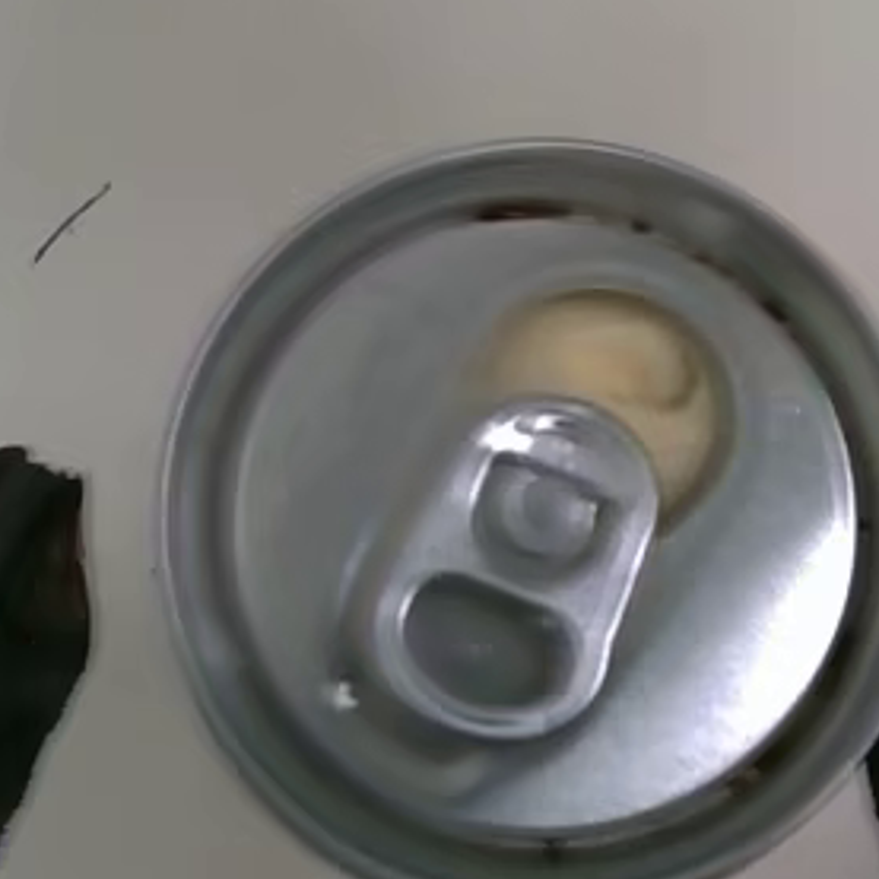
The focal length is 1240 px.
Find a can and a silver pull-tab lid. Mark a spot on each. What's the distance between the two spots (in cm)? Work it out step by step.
Can: at (553, 471), depth ≈ 9.4 cm
Silver pull-tab lid: at (502, 582), depth ≈ 9.2 cm
Offset in the image plane ≈ 0.9 cm
Depth offset = 9.4 - 9.2 = 0.2 cm
Total distance = √(offset in the image plane² + depth offset²) = √(0.9² + 0.2²) = 0.9 cm
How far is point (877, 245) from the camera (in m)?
0.257
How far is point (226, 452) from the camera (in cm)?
9.8
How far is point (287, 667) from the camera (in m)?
0.093
